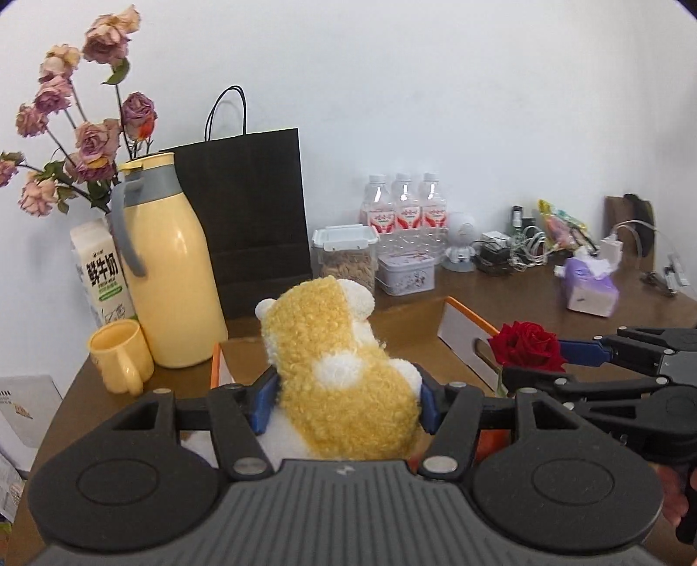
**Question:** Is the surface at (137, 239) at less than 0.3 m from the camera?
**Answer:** no

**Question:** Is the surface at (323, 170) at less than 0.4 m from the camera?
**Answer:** no

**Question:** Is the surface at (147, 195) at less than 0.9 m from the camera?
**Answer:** yes

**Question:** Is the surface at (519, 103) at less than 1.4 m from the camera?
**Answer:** yes

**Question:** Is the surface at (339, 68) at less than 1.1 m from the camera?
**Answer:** yes

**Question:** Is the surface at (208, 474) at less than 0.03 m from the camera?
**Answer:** no

